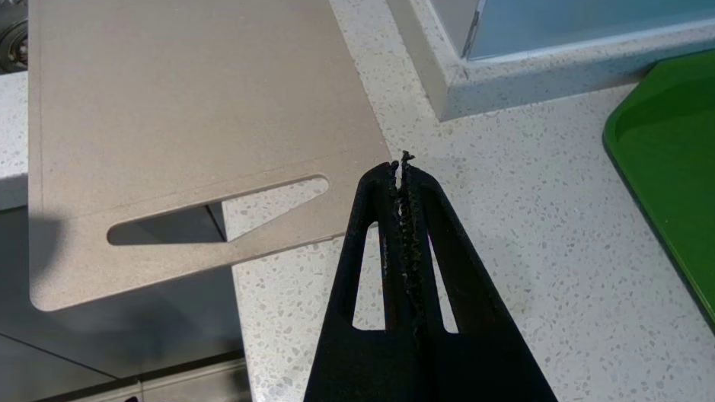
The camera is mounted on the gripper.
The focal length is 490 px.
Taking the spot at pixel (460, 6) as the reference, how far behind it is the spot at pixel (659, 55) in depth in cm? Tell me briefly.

The spot at pixel (659, 55) sits 5.0 centimeters further back.

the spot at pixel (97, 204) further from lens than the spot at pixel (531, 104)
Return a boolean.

False

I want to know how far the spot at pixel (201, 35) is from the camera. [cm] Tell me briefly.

That's 40.6 centimeters.

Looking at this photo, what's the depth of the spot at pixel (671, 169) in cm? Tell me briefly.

It's 35.9 centimeters away.

